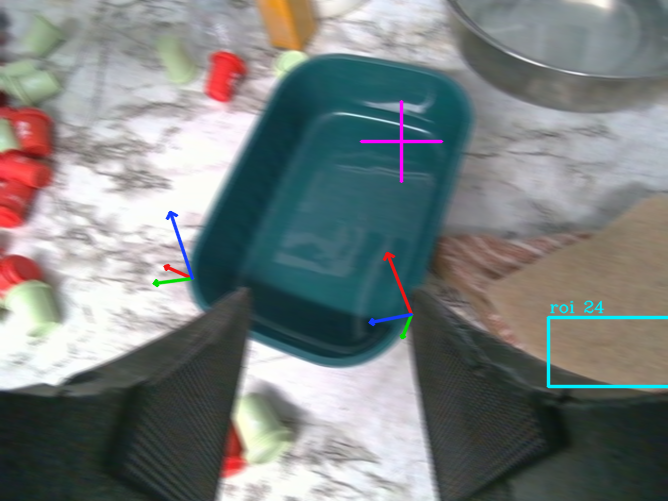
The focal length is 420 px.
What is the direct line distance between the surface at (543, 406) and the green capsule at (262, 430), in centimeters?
26.7

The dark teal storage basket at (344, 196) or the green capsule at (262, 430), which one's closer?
green capsule

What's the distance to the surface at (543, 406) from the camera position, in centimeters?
5.2

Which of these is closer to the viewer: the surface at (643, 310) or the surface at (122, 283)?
surface at (643, 310)

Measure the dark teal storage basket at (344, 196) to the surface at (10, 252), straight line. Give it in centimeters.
34.1

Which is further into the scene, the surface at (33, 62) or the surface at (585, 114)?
surface at (33, 62)

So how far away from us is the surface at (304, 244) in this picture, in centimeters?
36.4

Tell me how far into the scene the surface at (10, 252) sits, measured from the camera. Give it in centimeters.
41.7

